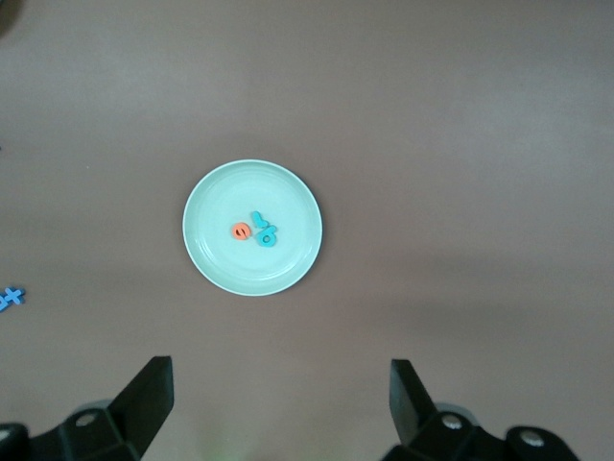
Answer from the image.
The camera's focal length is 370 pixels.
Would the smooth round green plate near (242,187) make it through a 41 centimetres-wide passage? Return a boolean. true
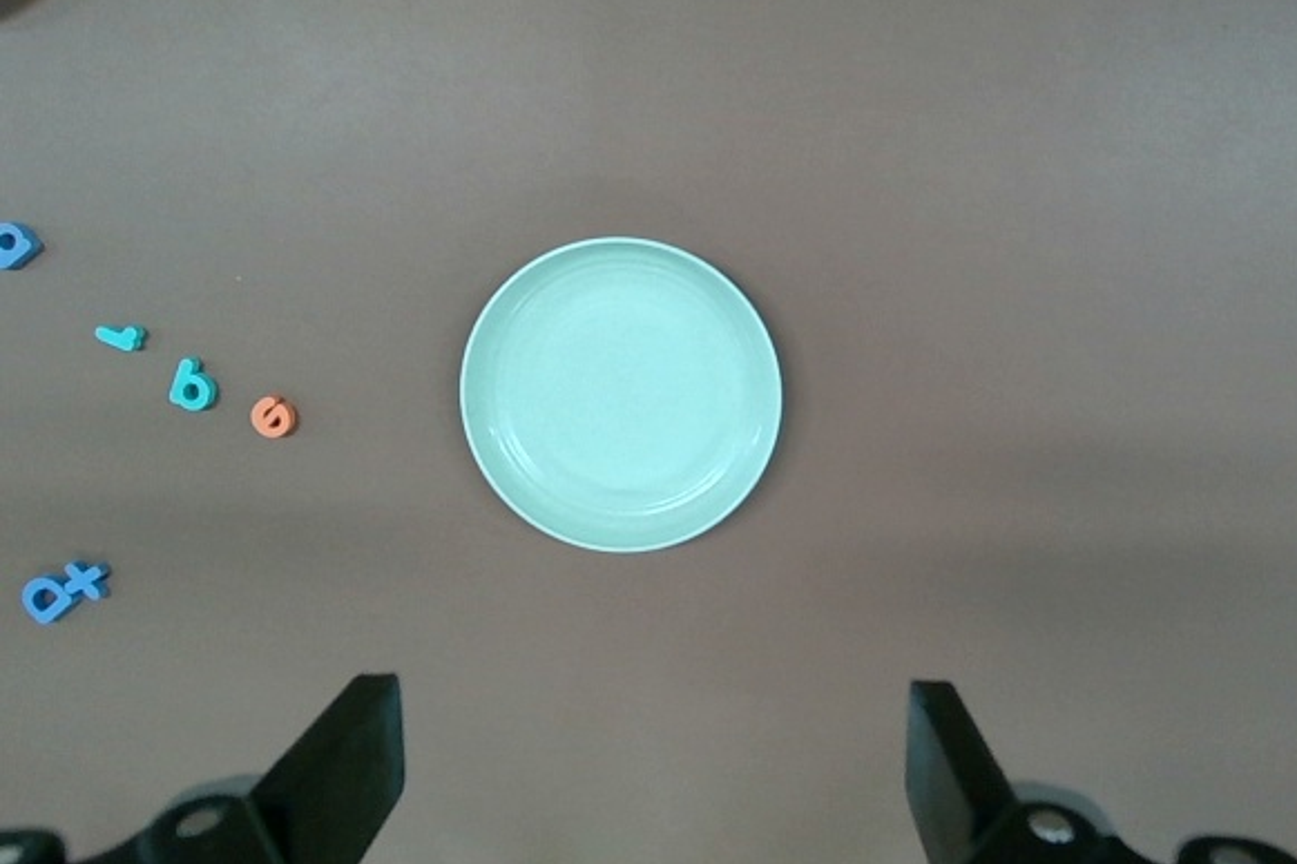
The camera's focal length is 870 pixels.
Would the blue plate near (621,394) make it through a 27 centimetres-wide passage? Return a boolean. true
